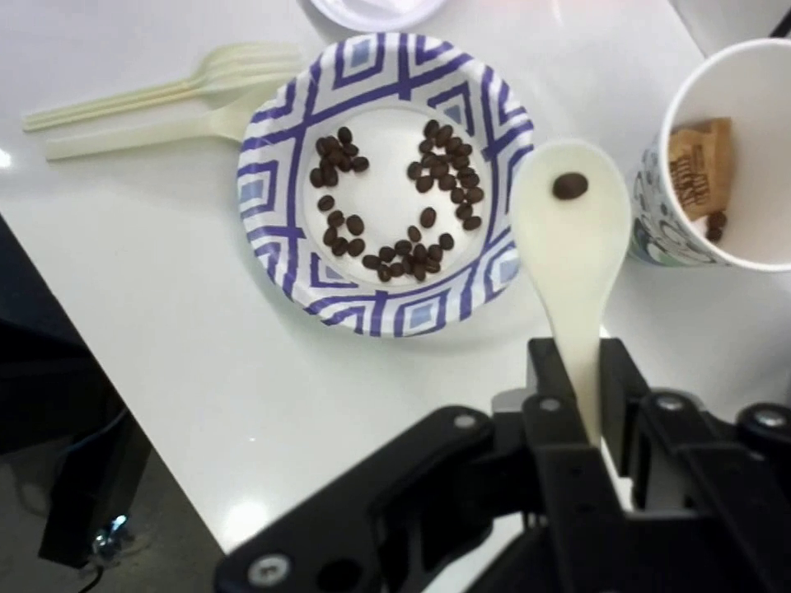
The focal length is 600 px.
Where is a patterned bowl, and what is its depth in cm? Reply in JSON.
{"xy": [388, 81], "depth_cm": 31.4}
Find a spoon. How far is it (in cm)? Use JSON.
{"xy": [571, 231], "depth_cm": 16.8}
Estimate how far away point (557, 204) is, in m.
0.17
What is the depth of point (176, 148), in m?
0.33
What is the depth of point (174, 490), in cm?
114.2
